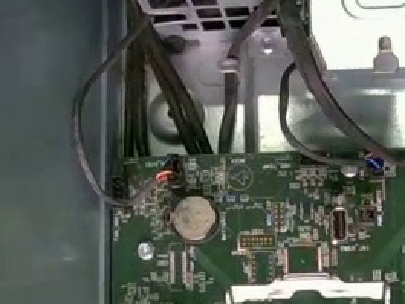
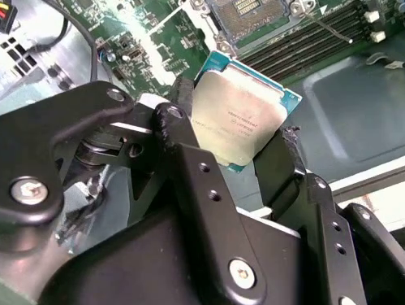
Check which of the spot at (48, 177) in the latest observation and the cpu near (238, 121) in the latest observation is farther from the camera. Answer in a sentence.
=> The more distant is the cpu near (238, 121) in the latest observation.
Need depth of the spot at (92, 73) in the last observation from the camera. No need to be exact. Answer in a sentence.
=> The spot at (92, 73) in the last observation sits about 273 millimeters away.
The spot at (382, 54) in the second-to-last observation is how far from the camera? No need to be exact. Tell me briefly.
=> Approximately 197 millimeters.
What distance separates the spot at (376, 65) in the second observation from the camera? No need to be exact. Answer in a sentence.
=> It's 273 millimeters away.
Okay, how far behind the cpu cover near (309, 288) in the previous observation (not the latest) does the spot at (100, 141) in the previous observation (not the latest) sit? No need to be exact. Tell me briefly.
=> Looks like 57 millimeters.
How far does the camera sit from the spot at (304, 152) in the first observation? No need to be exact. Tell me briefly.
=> 270 millimeters, roughly.
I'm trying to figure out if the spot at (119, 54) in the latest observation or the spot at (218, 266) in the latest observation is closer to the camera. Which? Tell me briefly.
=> The spot at (218, 266) in the latest observation, it seems.
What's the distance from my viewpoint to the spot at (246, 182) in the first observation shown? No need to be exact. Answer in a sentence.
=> That's 278 millimeters.
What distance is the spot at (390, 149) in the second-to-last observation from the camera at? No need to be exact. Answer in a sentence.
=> It's 264 millimeters away.
